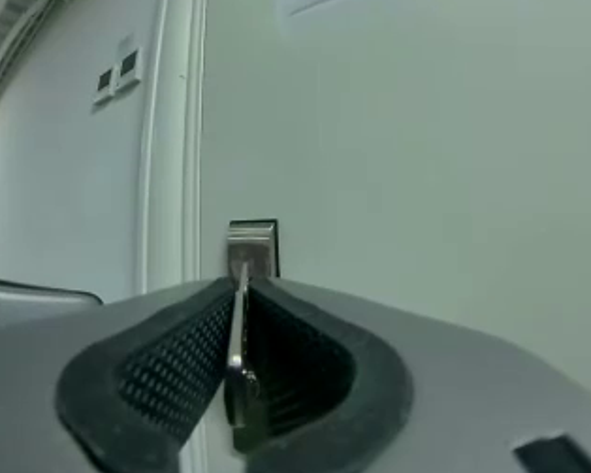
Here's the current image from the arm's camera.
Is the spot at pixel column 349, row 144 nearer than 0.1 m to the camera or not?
No.
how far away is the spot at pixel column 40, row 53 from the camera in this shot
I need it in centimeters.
90.6 cm.
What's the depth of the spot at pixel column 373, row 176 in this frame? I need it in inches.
11.7 in.
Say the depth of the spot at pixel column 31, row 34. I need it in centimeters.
103.7 cm.
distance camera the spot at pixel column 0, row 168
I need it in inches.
43.7 in.
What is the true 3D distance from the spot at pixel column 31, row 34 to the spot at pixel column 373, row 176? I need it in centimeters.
226.5 cm.
